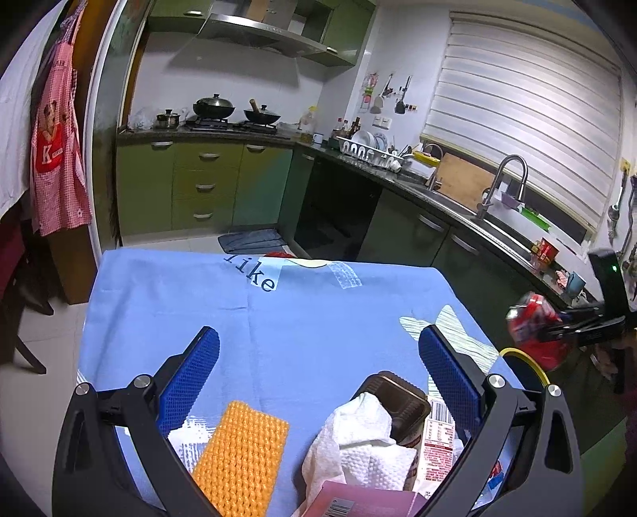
Input: Find the depth of the spot at pixel <285, 387>. (in metres) Just the number.
Output: 0.23
Input: Distance from camera to the spot at pixel <348, 107>: does it exceed 4 metres?
Output: No.
Input: Camera-wise, the spot at pixel <454, 183> or the spot at pixel <208, 196>, which is closer?
Output: spot at pixel <454, 183>
